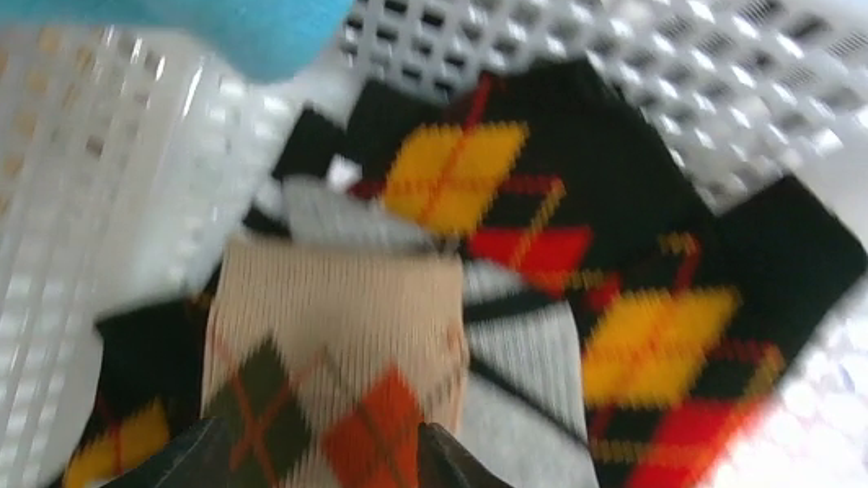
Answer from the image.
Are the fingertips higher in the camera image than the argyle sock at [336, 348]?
no
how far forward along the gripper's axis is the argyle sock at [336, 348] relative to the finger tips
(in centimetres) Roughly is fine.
4 cm
